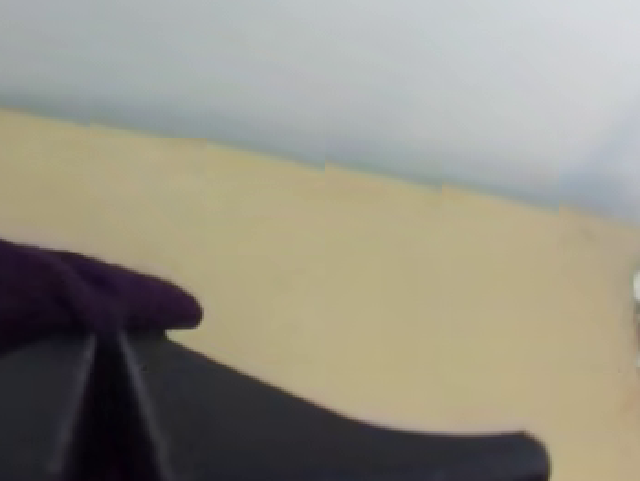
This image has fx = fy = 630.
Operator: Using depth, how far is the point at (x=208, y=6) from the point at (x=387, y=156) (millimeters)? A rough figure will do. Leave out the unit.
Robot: 334
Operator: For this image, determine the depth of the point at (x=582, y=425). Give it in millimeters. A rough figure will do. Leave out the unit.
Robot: 710
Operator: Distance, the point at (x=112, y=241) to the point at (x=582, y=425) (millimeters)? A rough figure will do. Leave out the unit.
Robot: 588
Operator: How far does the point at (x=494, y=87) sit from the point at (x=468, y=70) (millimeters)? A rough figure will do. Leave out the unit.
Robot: 54
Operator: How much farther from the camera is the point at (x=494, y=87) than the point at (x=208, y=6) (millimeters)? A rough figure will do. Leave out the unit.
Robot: 198
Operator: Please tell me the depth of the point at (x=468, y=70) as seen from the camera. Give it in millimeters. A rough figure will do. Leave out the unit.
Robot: 705
